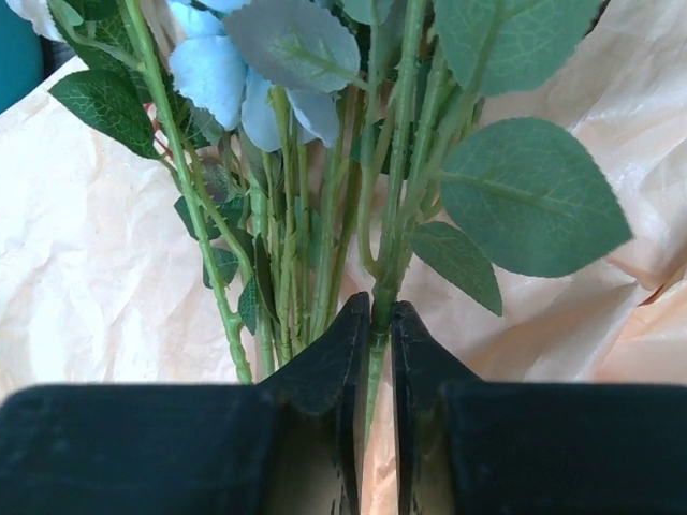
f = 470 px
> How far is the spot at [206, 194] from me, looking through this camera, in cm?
Roughly 18.5cm.
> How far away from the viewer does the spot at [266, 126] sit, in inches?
About 5.0in from the camera.
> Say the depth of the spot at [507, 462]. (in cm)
It's roughly 3.0cm from the lens.
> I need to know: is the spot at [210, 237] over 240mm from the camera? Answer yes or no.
no
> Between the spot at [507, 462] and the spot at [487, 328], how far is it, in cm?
Somewhere around 14.3cm.
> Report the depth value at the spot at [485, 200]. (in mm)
Roughly 103mm from the viewpoint.
